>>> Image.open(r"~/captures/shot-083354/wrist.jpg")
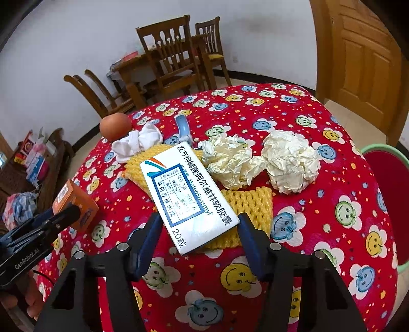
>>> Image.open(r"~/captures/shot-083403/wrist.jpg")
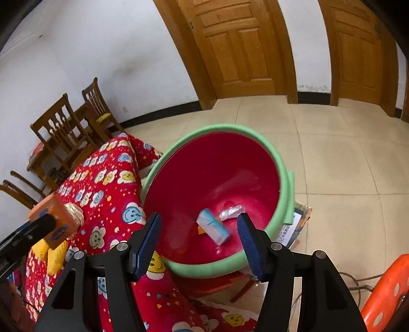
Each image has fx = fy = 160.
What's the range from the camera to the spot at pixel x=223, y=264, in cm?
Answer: 14.0 centimeters
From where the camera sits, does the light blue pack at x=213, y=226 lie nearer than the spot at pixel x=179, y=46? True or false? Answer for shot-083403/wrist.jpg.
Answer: true
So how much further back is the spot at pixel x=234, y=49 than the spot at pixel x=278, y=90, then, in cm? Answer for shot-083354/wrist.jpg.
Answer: 121.9 centimeters
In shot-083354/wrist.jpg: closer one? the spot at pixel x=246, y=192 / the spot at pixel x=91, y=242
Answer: the spot at pixel x=246, y=192
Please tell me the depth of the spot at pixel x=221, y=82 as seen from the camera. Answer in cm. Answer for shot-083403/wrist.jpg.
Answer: 148.5 centimeters
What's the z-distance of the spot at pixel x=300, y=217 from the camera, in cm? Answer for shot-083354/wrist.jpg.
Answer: 12.0 centimeters
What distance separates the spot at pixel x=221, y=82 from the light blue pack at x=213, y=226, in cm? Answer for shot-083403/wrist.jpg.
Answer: 159.0 centimeters
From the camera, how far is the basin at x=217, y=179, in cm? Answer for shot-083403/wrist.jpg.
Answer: 37.4 centimeters
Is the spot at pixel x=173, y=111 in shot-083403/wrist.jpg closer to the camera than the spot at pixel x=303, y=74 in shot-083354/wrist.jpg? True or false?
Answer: false
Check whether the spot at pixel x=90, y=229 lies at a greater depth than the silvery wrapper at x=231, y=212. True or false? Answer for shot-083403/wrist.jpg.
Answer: false
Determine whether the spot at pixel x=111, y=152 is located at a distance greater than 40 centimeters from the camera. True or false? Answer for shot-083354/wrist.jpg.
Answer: false
